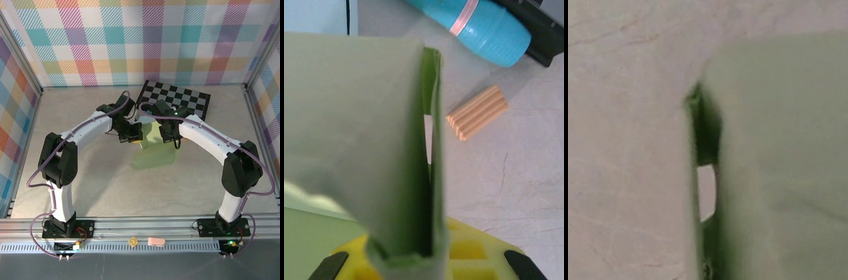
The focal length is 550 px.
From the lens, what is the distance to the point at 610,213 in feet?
0.588

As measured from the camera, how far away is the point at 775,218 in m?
0.066

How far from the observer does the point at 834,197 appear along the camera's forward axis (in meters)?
0.067

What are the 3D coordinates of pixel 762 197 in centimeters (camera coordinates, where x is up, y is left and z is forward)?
(-0.7, -0.7, 6.8)

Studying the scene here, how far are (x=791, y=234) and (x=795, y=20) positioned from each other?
0.487 feet

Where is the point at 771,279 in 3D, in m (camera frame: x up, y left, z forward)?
(-0.016, -0.007, 0.061)

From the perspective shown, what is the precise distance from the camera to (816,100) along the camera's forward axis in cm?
7.7

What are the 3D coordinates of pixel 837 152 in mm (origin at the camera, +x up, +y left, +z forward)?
(-2, -17, 71)

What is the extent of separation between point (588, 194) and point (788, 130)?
0.370 feet

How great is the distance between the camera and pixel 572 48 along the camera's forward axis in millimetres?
163

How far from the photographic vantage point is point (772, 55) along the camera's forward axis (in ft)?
0.278

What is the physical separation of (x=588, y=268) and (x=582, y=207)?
0.070ft

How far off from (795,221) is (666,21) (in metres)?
0.123

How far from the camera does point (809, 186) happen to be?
0.223 feet

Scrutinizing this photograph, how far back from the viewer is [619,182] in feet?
0.586

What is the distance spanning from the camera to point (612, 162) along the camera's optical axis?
0.578 ft
